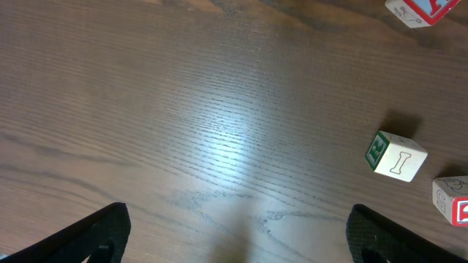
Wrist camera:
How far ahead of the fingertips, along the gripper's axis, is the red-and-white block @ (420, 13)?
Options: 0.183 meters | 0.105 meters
0.105 meters
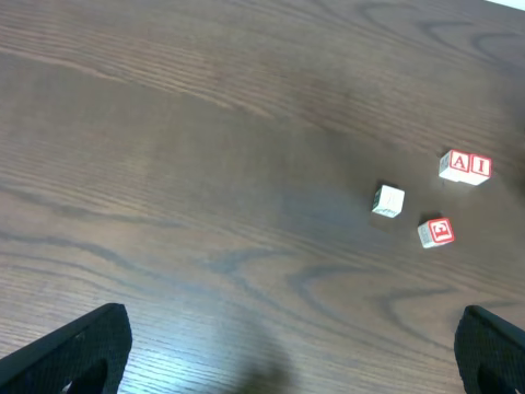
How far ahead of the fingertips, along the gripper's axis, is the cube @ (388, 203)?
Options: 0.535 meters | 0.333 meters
0.333 meters
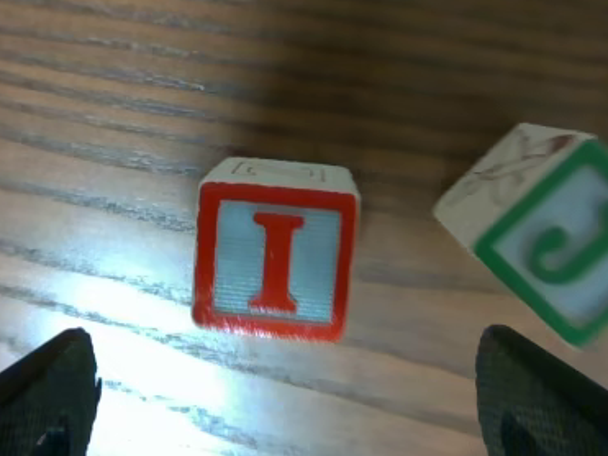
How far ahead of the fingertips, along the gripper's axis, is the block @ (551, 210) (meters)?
0.013 meters
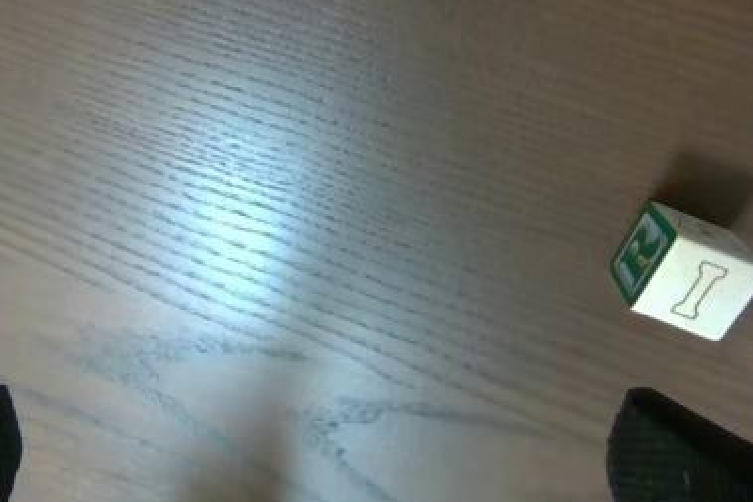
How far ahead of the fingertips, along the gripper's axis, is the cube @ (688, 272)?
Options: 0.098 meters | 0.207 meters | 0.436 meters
0.098 meters
